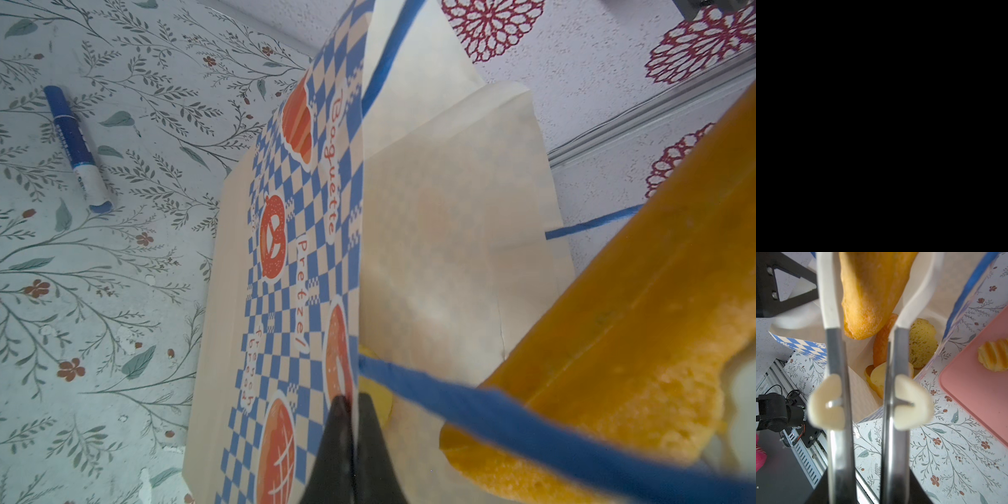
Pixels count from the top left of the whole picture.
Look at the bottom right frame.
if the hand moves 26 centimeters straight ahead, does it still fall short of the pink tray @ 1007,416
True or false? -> false
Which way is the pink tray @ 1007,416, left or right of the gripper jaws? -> right
